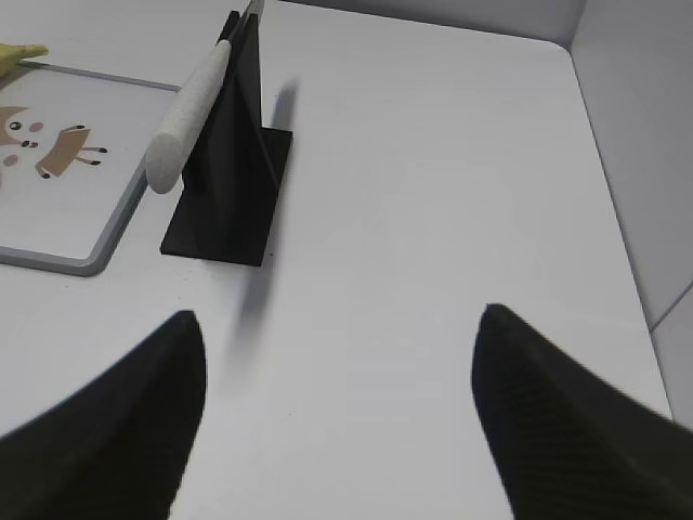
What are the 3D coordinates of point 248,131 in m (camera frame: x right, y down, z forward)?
(-0.076, -0.083, 0.406)

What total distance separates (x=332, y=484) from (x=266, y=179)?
241mm

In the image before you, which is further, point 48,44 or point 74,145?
point 48,44

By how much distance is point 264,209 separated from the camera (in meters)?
0.445

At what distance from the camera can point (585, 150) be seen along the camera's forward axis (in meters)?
0.539

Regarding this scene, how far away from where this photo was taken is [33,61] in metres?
0.533

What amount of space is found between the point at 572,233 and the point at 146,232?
36.0 cm

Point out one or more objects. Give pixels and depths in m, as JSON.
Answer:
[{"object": "stand", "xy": [233, 184], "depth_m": 0.411}]

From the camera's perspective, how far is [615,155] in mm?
508

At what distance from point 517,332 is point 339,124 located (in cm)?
44.7

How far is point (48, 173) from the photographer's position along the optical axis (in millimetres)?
446

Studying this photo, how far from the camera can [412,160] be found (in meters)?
0.505

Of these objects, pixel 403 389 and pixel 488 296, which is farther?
pixel 488 296

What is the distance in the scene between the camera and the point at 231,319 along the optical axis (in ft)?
1.267

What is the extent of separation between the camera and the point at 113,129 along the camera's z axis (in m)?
0.485

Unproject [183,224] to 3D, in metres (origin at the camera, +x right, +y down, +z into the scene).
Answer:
(-0.133, -0.012, 0.430)

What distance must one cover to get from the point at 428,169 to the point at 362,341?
7.55 inches

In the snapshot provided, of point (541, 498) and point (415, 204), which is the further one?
point (415, 204)
